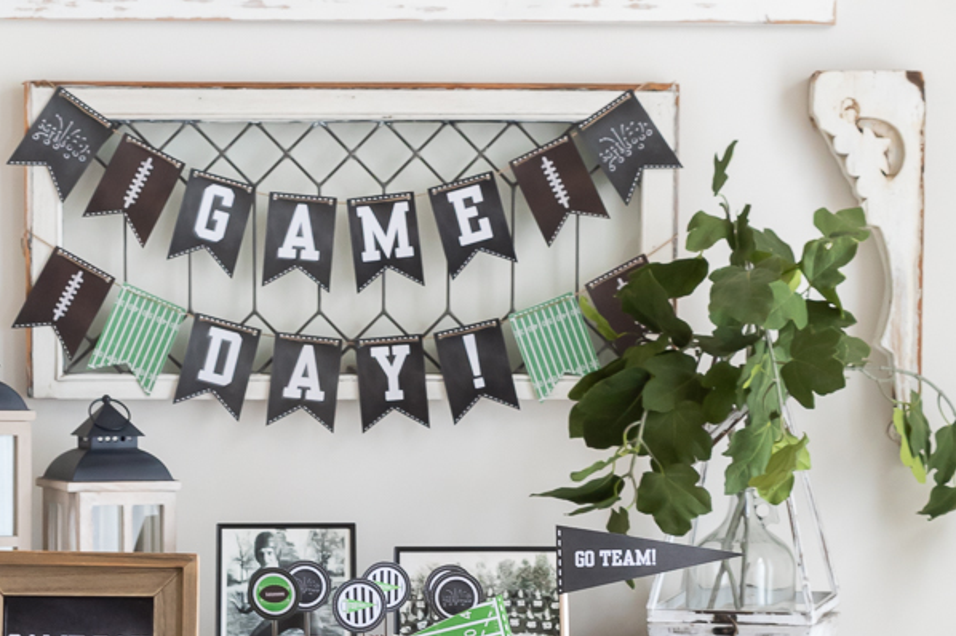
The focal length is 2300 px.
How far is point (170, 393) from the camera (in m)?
2.925
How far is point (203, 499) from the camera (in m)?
2.961
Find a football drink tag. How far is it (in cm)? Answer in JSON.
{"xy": [621, 558], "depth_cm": 181.8}
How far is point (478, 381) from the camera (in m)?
2.916
